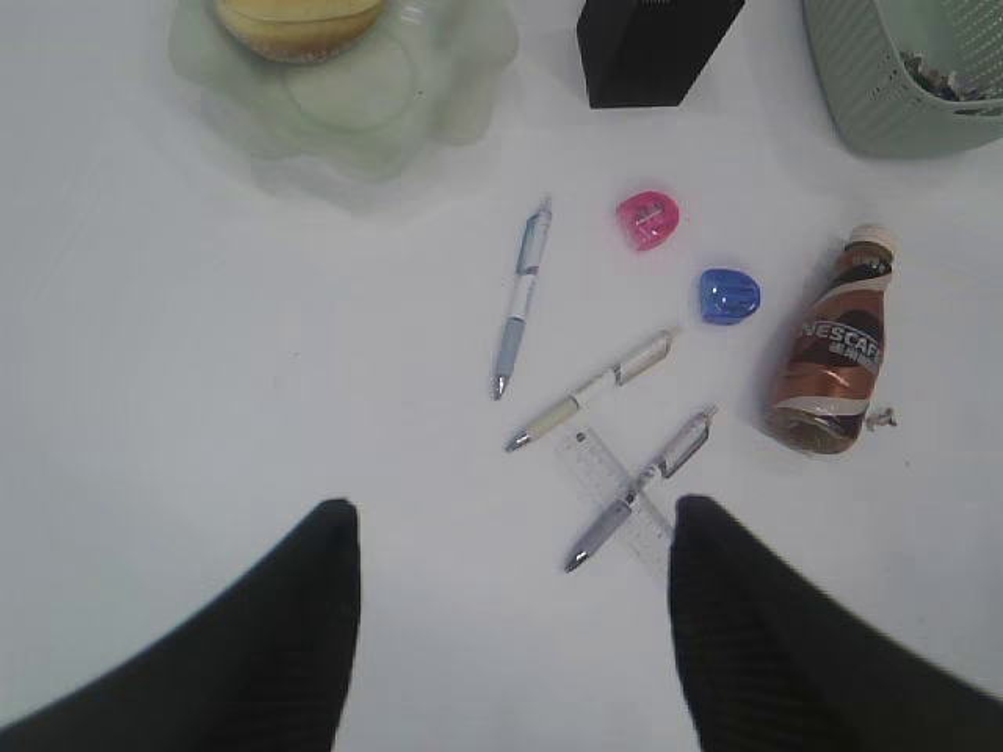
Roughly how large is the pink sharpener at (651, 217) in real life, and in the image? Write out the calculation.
Real span ≈ 4.0 cm
Edges: (625, 233), (675, 203)
Span in pixels = √((675 − 625)² + (233 − 203)²) = 58 px
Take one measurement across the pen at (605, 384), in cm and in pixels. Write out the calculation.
Real span ≈ 13.6 cm
Edges: (509, 450), (673, 338)
Span in pixels = √((673 − 509)² + (450 − 338)²) = 199 px
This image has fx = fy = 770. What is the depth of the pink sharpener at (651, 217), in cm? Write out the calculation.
Depth = focal length × real span ÷ span in pixels = 770 × 4.0 ÷ 58 = 53.1 cm
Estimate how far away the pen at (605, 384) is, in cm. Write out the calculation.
Depth = focal length × real span ÷ span in pixels = 770 × 13.6 ÷ 199 = 52.6 cm
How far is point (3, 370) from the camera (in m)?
0.455
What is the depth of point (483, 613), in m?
0.460
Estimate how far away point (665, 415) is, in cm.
51.3
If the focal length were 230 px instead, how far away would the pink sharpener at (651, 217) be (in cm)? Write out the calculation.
Depth = focal length × real span ÷ span in pixels = 230 × 4.0 ÷ 58 = 15.9 cm
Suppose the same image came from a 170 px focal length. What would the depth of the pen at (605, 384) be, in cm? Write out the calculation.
Depth = focal length × real span ÷ span in pixels = 170 × 13.6 ÷ 199 = 11.6 cm
